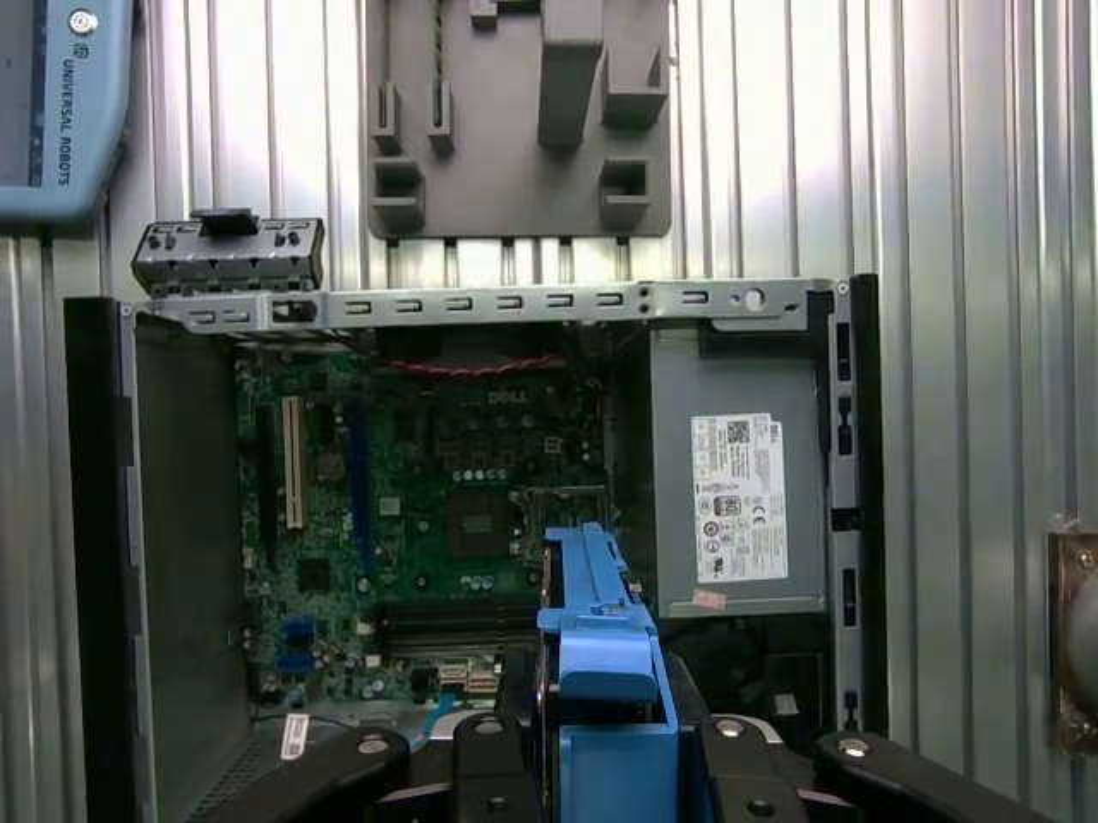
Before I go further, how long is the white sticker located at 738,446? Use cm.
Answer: 7.6 cm
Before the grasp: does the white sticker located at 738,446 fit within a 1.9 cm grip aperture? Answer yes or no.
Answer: No
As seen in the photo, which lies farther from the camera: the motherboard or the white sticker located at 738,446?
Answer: The motherboard
